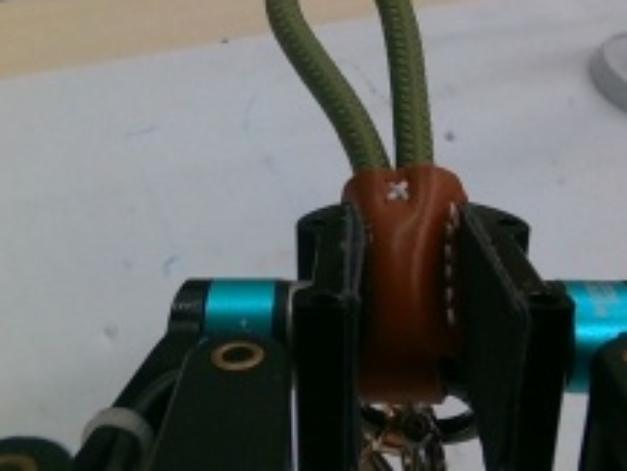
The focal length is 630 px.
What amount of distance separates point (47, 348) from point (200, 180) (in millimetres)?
89

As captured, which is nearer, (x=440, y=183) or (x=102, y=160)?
(x=440, y=183)

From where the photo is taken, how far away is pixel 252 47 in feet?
1.046

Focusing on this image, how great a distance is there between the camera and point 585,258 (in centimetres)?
27.6

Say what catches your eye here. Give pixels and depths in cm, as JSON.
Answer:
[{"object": "keychain strap", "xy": [400, 281], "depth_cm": 9.6}]

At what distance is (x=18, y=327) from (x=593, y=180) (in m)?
0.261

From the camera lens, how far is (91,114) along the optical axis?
0.912ft

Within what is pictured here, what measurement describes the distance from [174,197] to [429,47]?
17.0 centimetres

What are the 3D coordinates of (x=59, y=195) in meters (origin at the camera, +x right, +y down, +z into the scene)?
(-0.100, -0.016, 0.252)

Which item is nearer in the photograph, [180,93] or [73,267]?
[73,267]

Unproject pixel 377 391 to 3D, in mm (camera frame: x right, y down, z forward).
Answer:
(10, 24, 96)

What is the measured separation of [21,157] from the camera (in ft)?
0.851

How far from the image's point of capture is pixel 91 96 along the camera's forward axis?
28.4cm

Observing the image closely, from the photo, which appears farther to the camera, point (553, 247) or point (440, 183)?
point (553, 247)

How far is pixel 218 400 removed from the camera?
0.210 feet

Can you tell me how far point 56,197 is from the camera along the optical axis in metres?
0.251

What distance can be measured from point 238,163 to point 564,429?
6.68 inches

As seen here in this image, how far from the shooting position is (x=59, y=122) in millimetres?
272
